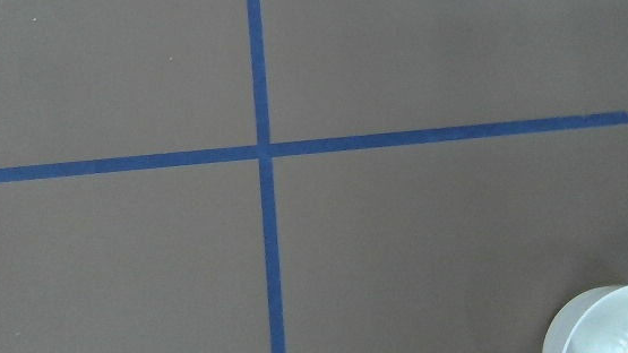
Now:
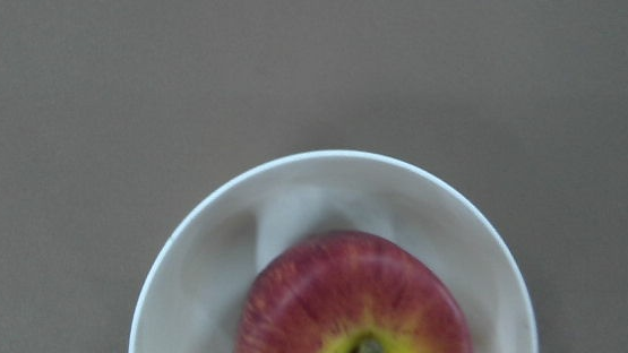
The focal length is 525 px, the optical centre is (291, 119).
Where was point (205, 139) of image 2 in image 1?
[516, 285]
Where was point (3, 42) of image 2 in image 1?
[398, 239]
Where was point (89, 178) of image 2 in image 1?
[457, 312]
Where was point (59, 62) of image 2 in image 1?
[430, 248]
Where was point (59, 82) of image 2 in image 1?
[432, 259]
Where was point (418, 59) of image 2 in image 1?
[624, 228]
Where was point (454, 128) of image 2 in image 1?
out of view
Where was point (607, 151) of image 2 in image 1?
out of view
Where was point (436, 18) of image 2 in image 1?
out of view
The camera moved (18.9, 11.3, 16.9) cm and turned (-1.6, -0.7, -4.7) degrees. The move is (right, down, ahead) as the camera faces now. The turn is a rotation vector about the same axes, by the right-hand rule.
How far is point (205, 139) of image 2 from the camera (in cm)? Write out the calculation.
Match in image 1: (516, 285)
Lens distortion: small
Corrected for the turn = (516, 285) rotated by (1.6, 0.7, 4.7) degrees = (508, 288)
Disparity in x = 508 - 205 = 303 px
Pixels from centre = 508 - 291 = 217 px
Depth = (focal length * move right - pixels from centre * move ahead) / disparity = (525 * 18.9 - 217 * 16.9) / 303 = (9922.5 - 3667.3) / 303 = 6255.2 / 303 = 20.6 cm
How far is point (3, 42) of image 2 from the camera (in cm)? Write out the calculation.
Match in image 1: (398, 239)
Lens distortion: small
Corrected for the turn = (398, 239) rotated by (1.6, 0.7, 4.7) degrees = (394, 233)
Disparity in x = 394 - 3 = 391 px
Pixels from centre = 394 - 291 = 103 px
Depth = (focal length * move right - pixels from centre * move ahead) / disparity = (525 * 18.9 - 103 * 16.9) / 391 = (9922.5 - 1740.7) / 391 = 8181.8 / 391 = 20.9 cm
